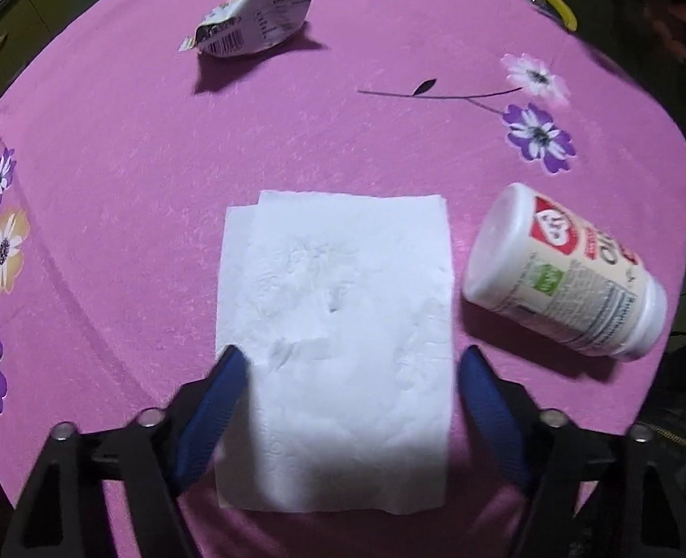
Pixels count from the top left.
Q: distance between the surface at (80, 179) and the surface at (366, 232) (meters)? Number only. 0.177
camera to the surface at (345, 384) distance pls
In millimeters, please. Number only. 120
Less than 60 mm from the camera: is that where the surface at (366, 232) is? No
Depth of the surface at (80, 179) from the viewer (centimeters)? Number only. 15.1
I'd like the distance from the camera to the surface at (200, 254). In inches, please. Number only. 5.4
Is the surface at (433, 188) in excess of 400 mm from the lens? No
